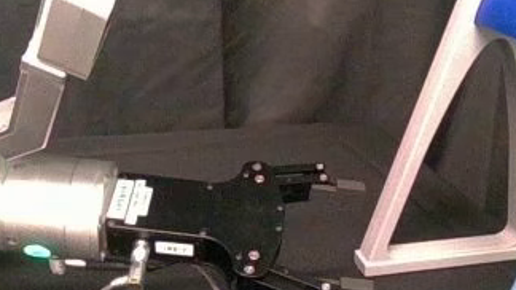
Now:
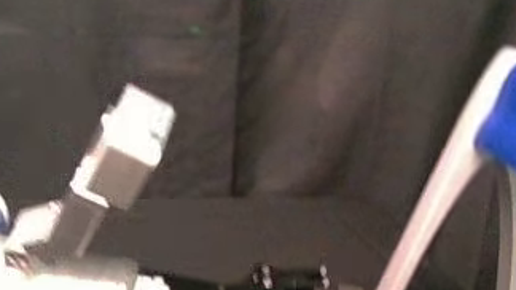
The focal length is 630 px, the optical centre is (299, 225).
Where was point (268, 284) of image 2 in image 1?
[260, 180]
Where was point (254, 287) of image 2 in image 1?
[244, 182]
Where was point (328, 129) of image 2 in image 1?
[321, 49]
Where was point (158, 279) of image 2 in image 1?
[141, 181]
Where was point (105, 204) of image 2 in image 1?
[62, 74]
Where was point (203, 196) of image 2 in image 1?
[195, 129]
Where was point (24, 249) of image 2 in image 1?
out of view
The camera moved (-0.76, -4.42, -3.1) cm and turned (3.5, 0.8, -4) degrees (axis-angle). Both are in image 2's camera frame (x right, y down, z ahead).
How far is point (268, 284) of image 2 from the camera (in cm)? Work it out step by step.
In image 1: (260, 180)
Lens distortion: small
With the camera's turn undone = (260, 180) rotated by (-3.5, -0.8, 4) degrees = (253, 216)
Shift in y = 216 − 284 = -68 px
Pixels from centre = 216 − 225 = -9 px
Depth = (focal length × move down − pixels from centre × move ahead) / shift = (630 × (-4.42) − (-9) × (-3.1)) / (-68) = (-2784.6 − 27.9) / (-68) = -2812.5 / (-68) = 41.4 cm
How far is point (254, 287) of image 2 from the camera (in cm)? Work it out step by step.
In image 1: (244, 182)
Lens distortion: small
With the camera's turn undone = (244, 182) rotated by (-3.5, -0.8, 4) degrees = (237, 216)
Shift in y = 216 − 287 = -71 px
Pixels from centre = 216 − 225 = -9 px
Depth = (focal length × move down − pixels from centre × move ahead) / shift = (630 × (-4.42) − (-9) × (-3.1)) / (-71) = (-2784.6 − 27.9) / (-71) = -2812.5 / (-71) = 39.6 cm
